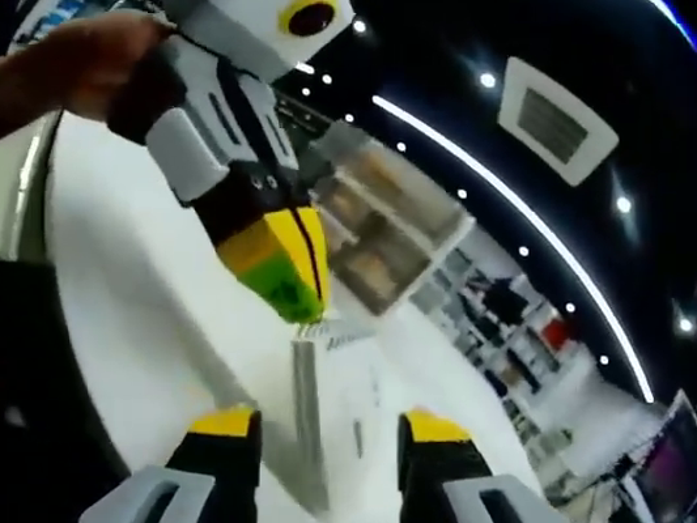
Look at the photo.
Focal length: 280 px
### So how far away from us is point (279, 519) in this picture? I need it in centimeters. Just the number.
7.4

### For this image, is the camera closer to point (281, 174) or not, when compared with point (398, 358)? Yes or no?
yes

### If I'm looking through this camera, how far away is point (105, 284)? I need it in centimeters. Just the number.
10.4

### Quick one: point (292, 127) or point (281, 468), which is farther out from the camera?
point (292, 127)

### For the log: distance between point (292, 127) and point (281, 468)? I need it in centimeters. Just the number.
592.7

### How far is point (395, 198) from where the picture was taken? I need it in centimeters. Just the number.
33.6

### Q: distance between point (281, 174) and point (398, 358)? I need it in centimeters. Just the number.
32.9

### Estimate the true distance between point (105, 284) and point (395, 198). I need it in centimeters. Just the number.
31.0

